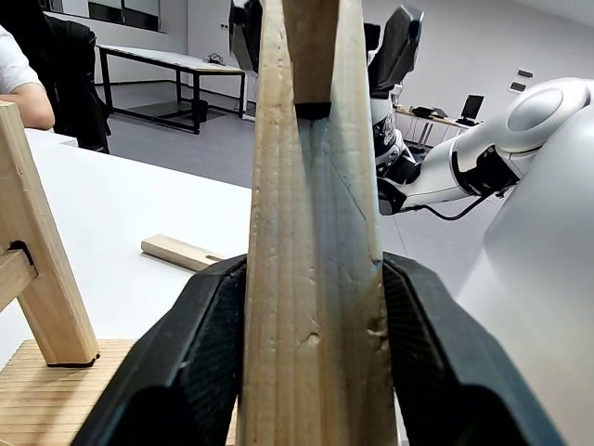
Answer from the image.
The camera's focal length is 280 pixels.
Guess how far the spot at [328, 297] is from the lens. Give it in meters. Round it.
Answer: ~0.08 m
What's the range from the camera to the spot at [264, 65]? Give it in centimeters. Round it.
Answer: ~11 cm
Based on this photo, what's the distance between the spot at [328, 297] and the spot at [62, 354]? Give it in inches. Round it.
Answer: ~11 in
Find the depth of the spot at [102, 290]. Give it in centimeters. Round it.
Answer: ~35 cm
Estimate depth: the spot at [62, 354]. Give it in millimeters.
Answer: ~243 mm
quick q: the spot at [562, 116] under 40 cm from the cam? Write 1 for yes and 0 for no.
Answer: 1
